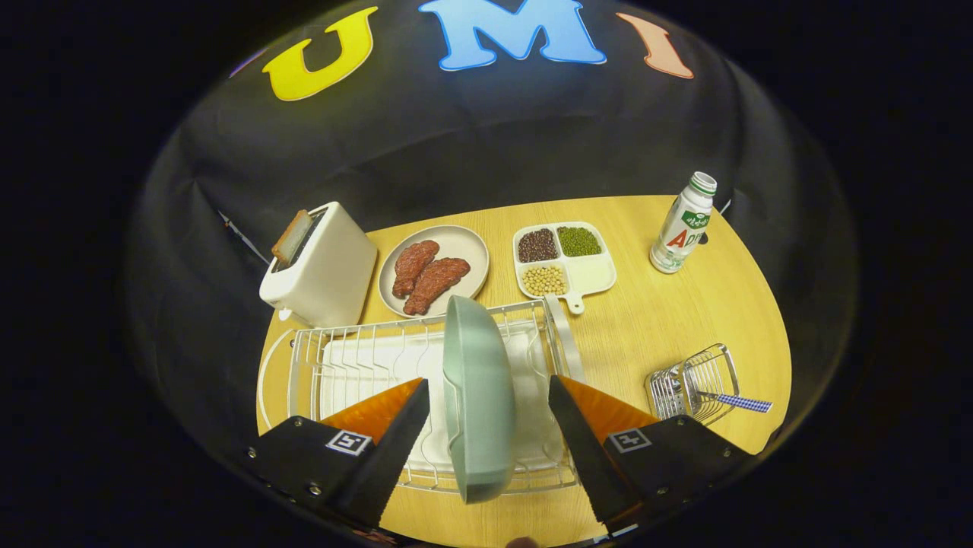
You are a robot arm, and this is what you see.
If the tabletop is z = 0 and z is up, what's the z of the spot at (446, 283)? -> ~2.0 cm
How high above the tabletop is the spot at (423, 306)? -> ~1.8 cm
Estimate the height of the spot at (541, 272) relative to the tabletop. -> ~1.5 cm
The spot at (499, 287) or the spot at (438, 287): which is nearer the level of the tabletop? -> The spot at (499, 287)
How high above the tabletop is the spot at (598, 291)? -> ~1.5 cm
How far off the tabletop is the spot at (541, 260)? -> ~1.5 cm
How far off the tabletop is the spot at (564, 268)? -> ~1.7 cm
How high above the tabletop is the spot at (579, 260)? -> ~1.6 cm
